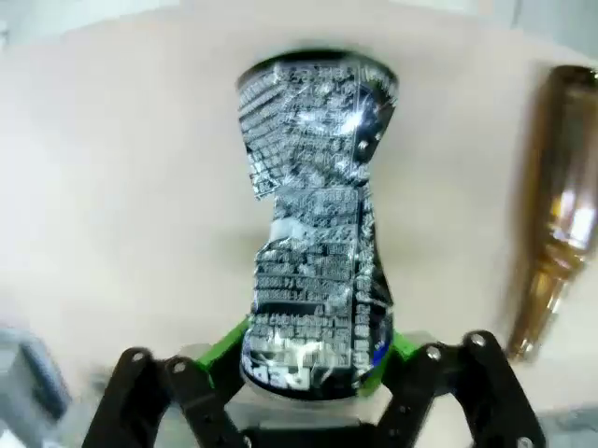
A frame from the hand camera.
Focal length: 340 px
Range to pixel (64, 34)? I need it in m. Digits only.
0.180

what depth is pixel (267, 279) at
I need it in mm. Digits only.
118

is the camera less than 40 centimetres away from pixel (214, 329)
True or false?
true

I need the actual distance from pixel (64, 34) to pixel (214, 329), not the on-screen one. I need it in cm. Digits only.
25.8

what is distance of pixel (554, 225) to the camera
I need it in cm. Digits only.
15.7

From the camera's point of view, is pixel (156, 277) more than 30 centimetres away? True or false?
false

